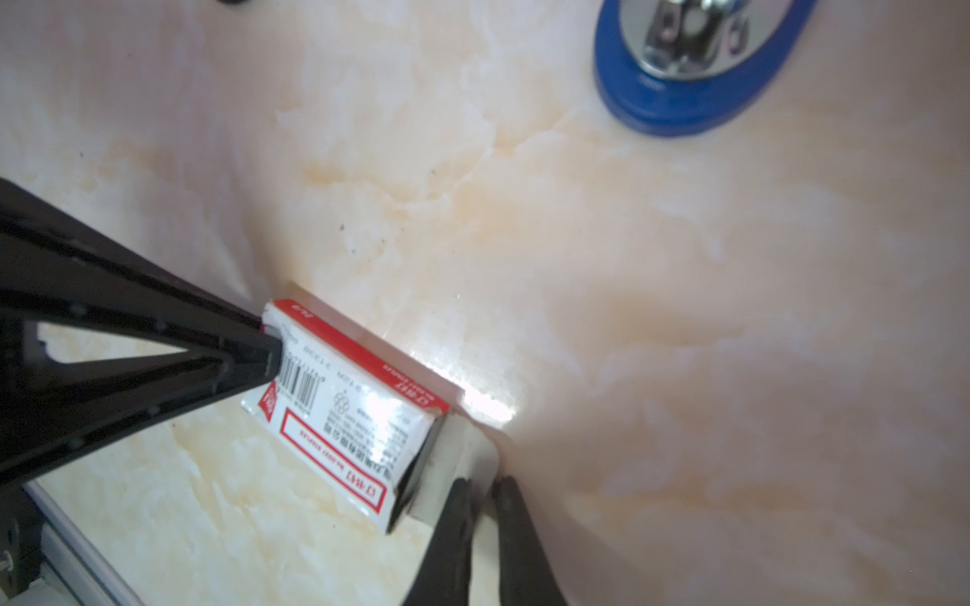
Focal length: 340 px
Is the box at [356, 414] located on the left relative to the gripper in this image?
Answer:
Yes
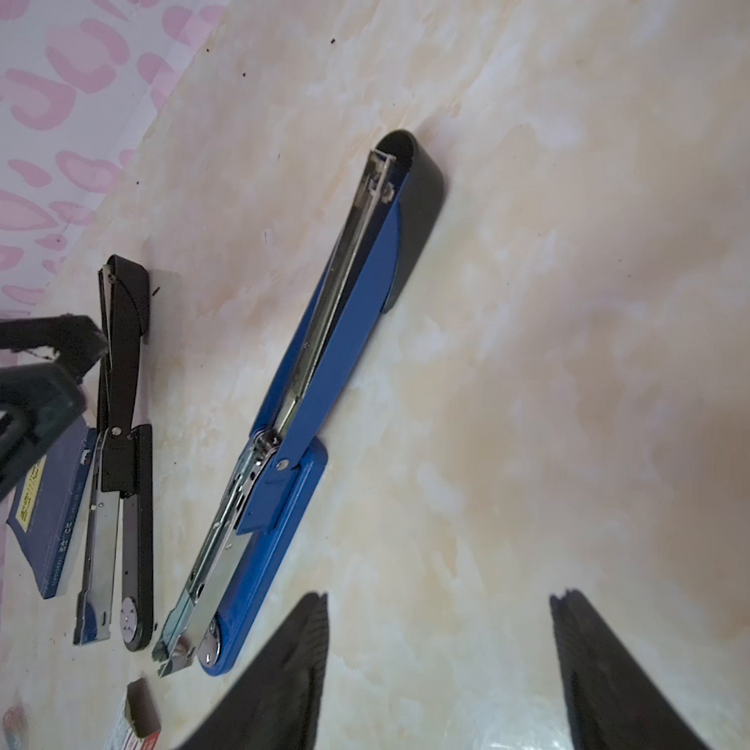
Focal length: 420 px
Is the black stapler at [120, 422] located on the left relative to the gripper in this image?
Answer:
Yes
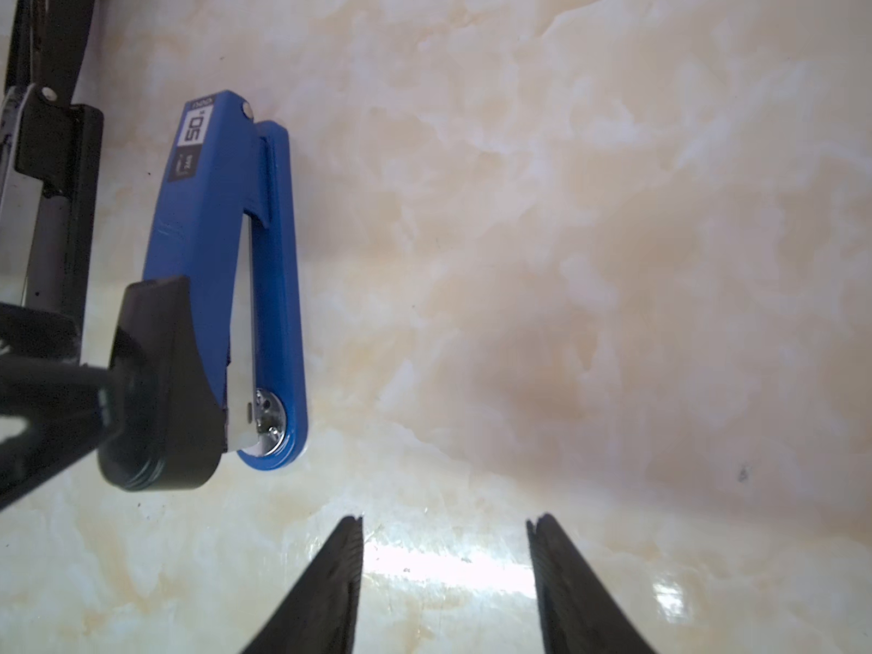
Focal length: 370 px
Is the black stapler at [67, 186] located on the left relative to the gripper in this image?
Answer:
Yes
